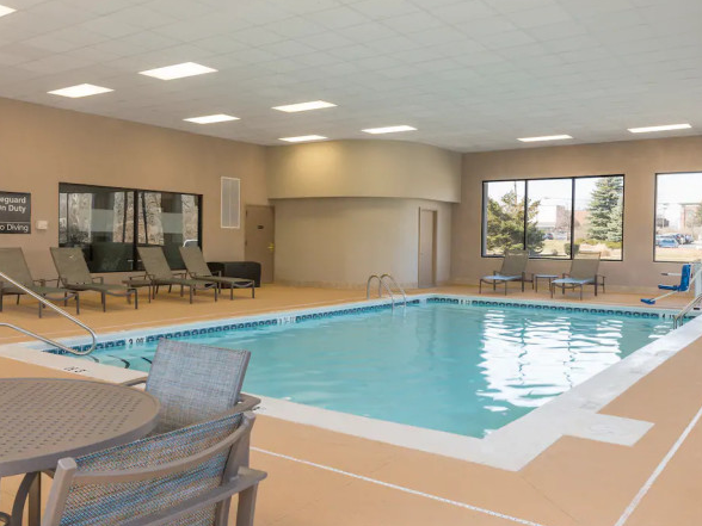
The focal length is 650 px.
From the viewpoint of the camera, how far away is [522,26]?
676 centimetres

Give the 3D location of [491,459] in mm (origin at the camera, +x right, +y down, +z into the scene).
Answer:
(703, 991, 3326)

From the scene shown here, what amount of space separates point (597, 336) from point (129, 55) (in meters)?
7.20

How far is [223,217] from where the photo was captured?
47.0 ft

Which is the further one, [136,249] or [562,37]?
[136,249]

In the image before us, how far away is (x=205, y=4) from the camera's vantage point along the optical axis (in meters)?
6.10

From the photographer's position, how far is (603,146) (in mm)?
14679

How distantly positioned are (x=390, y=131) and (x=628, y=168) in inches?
211

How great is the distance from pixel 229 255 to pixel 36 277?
14.8 feet

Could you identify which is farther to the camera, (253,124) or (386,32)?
(253,124)

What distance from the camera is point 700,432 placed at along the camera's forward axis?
13.1ft

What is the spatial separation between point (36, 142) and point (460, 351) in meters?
7.80

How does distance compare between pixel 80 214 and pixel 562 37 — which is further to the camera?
pixel 80 214

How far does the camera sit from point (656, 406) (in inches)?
181

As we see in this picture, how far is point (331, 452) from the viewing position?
11.2 feet

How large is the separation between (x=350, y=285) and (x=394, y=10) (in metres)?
9.06

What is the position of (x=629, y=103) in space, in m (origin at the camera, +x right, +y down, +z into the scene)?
(4.38, -2.52, 10.45)

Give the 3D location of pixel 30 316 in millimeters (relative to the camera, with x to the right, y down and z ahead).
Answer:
(-4339, 727, 8659)

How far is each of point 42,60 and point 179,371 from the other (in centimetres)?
715

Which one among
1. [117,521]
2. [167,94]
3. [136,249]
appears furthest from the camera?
[136,249]

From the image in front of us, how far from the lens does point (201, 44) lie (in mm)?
7366

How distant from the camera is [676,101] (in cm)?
1034

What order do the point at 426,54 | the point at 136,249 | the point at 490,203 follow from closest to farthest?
the point at 426,54
the point at 136,249
the point at 490,203
